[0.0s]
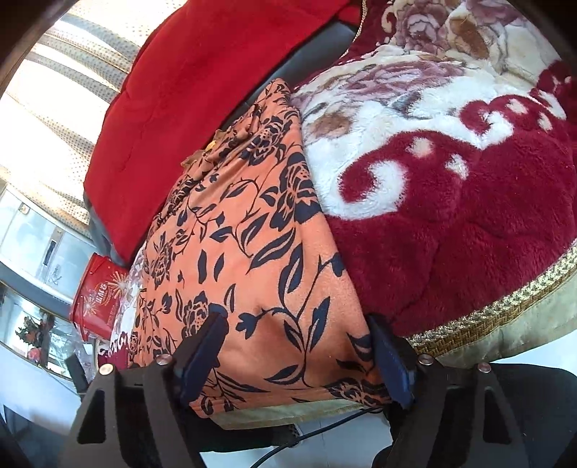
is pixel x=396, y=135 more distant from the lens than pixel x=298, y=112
nope
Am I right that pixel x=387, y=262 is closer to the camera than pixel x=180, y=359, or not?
nope
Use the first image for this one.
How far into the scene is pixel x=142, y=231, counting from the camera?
It's roughly 70 cm from the lens.
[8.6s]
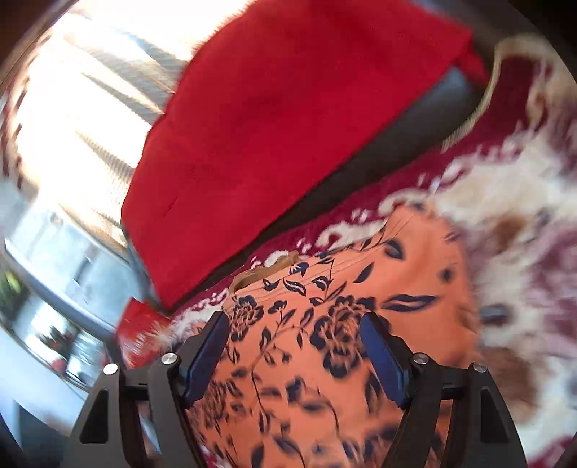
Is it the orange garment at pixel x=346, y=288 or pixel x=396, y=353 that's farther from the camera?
The orange garment at pixel x=346, y=288 lies farther out.
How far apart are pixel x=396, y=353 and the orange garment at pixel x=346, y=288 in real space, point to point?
I'd say 13 cm.
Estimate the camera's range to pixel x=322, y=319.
I'd say 20 cm.
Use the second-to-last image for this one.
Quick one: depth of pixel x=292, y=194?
Roughly 16 cm from the viewpoint.
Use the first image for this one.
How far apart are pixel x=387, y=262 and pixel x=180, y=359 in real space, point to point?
12 cm
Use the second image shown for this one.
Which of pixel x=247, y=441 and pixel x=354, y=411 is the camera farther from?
Looks like pixel x=247, y=441.
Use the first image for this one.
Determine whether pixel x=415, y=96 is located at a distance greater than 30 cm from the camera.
nope
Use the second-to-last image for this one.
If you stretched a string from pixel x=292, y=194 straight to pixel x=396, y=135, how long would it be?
Straight line: 9 cm.
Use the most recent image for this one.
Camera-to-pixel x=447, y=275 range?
14 cm from the camera.
